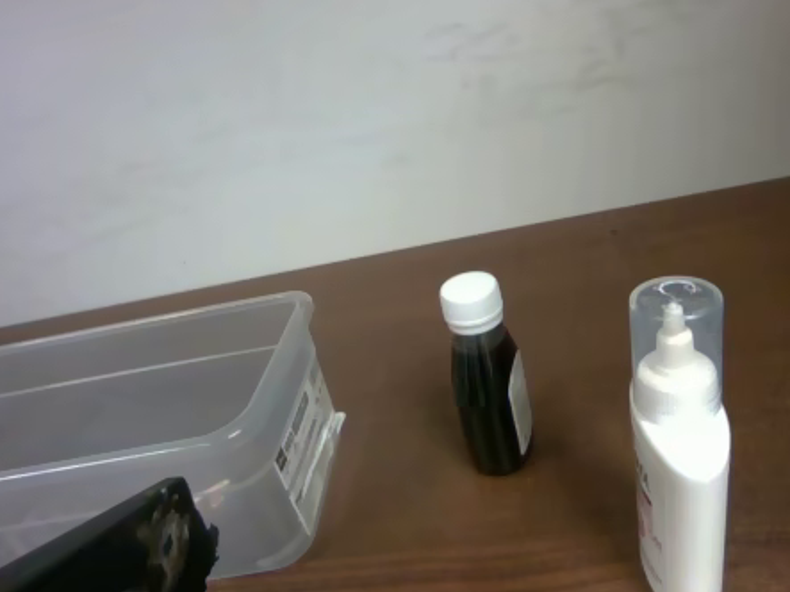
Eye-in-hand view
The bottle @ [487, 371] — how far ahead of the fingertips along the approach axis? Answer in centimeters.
Roughly 18.2 cm ahead of the tips.
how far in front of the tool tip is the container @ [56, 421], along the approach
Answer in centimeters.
The container @ [56, 421] is 25.6 cm ahead.
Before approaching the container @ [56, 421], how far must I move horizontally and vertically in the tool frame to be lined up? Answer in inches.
It's 11.6 in left and 6.9 in down in the gripper's frame.
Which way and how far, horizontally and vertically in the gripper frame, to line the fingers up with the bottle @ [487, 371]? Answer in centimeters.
In the tool frame, pointing the fingers straight at the bottle @ [487, 371] calls for a shift of 0.6 cm right and 8.6 cm down.
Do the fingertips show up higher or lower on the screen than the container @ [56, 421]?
In the image, the fingertips appear lower than the container @ [56, 421].
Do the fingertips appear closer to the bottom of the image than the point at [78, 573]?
No.
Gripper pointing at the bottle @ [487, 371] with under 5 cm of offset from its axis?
no
